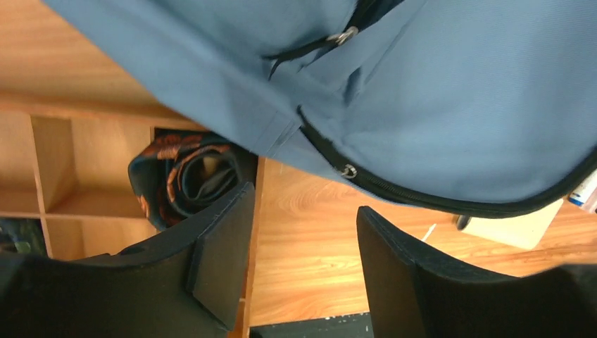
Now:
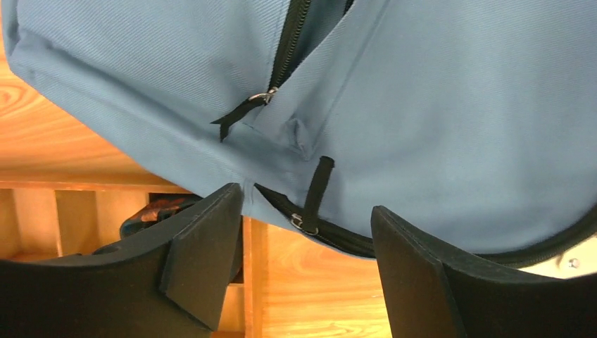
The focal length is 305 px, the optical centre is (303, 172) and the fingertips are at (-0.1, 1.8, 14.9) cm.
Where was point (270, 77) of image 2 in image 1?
[351, 16]
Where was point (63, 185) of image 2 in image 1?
[43, 110]
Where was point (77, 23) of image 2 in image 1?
out of view
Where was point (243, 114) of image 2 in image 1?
[305, 53]
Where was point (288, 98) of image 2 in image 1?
[365, 43]
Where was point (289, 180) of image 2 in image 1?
[333, 126]
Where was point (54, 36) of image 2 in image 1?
out of view
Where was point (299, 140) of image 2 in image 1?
[356, 87]
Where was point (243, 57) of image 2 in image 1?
out of view
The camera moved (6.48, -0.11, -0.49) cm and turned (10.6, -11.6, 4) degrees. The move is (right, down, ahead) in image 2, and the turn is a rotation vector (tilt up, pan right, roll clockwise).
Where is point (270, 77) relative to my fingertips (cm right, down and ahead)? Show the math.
Same point in image 1: (351, 16)
Lens distortion: small
With the camera's turn undone = (351, 16) rotated by (-10.6, 11.6, -4) degrees = (402, 71)
Disparity in x = 402 - 270 = 132 px
Pixels from centre = 402 - 303 = 99 px
Depth = (focal length * move right - pixels from centre * move ahead) / disparity = (305 * 6.48 - 99 * (-0.49)) / 132 = (1976.4 - (-48.51)) / 132 = 2024.91 / 132 = 15.3 cm
Right of the camera = (x - centre x) * depth / focal length = (270 - 303) * 15.3 / 305 = -1.7 cm
Down from the camera = (y - centre y) * depth / focal length = (77 - 172) * 15.3 / 305 = -4.8 cm
Offset = (right, down, depth) - fingertips = (-1.7, -4.8, 15.3) - (-0.1, 1.8, 14.9) = (-1.6, -6.6, 0.4) cm
Between the fingers? no
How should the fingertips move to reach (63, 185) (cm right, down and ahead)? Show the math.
Same point in image 1: (43, 110)
Lens distortion: small
With the camera's turn undone = (43, 110) rotated by (-10.6, 11.6, -4) degrees = (136, 185)
Disparity in x = 136 - 63 = 73 px
Pixels from centre = 136 - 303 = -167 px
Depth = (focal length * move right - pixels from centre * move ahead) / disparity = (305 * 6.48 - (-167) * (-0.49)) / 73 = (1976.4 - 81.83) / 73 = 1894.57 / 73 = 26.0 cm
Right of the camera ~ -20.8 cm
Down from the camera ~ 1.2 cm
Offset = (right, down, depth) - fingertips = (-20.8, 1.2, 26.0) - (-0.1, 1.8, 14.9) = (-20.7, -0.6, 11.1) cm
Between the fingers? no
